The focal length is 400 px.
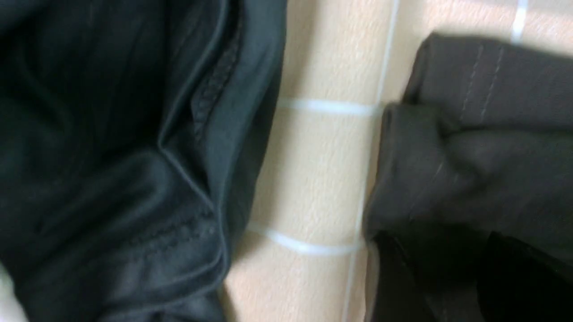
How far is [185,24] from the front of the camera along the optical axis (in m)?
0.10

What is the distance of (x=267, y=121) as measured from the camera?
106 millimetres

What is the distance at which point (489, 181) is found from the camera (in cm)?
11.5

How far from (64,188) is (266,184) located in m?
0.05

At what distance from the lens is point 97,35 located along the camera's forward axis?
8.9 cm

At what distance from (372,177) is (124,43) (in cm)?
7.3

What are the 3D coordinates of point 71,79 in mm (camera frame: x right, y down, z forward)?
(-47, -19, 89)

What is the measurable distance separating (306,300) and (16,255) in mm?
77

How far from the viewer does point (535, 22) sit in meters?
0.11

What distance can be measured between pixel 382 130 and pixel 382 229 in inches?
1.14

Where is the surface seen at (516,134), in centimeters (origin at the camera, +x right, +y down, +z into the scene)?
(6.4, -0.9, 11.3)

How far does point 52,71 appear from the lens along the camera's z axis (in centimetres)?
8.6

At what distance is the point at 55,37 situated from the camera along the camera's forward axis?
0.08 m

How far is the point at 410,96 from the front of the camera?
4.53 inches

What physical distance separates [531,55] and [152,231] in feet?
0.38

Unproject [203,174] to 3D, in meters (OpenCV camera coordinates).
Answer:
(-0.021, 0.002, 0.102)

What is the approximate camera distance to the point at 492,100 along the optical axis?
0.11 metres

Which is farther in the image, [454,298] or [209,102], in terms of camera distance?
[454,298]

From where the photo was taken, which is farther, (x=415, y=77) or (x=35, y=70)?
(x=415, y=77)

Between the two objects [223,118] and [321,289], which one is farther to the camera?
[321,289]

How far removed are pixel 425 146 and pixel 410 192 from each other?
1.4cm
